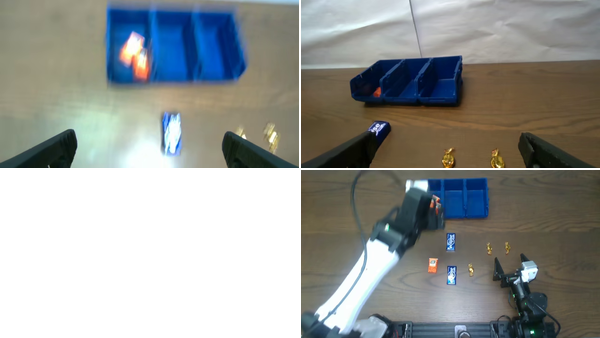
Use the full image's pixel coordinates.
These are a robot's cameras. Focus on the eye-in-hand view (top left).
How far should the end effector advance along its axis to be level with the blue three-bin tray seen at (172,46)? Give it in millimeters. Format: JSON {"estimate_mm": 334}
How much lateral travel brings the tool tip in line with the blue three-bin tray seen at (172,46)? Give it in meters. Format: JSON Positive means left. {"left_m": -0.048}
